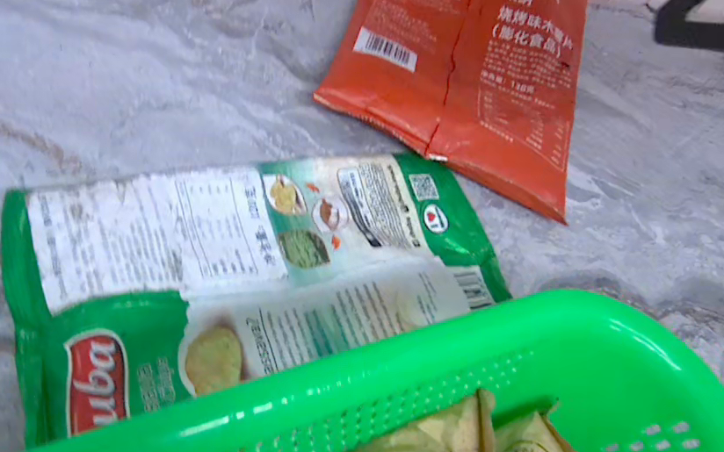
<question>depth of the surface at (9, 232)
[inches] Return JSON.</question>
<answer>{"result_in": 11.3}</answer>
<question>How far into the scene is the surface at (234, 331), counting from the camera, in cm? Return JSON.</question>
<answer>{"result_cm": 30.2}</answer>
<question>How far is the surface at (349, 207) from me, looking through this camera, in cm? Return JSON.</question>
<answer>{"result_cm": 38.0}</answer>
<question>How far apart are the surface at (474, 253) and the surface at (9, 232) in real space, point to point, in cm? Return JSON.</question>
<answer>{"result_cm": 27.2}</answer>
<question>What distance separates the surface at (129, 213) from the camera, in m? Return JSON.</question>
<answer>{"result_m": 0.311}</answer>
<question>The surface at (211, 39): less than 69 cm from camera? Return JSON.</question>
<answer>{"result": true}</answer>
